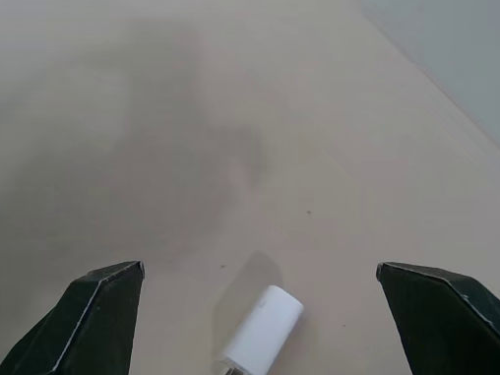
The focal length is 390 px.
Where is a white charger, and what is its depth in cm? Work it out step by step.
Position in the image: (256, 344)
Endpoints: (236, 333), (275, 358)
Apparent size = √((275 − 236)² + (358 − 333)²) = 46 px
Physical size ≈ 2.2 cm
Depth = focal length × physical size / apparent size = 390 × 2.2 / 46 = 18.7 cm
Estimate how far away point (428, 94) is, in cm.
34.3
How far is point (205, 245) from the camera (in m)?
0.239
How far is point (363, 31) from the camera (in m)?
0.355
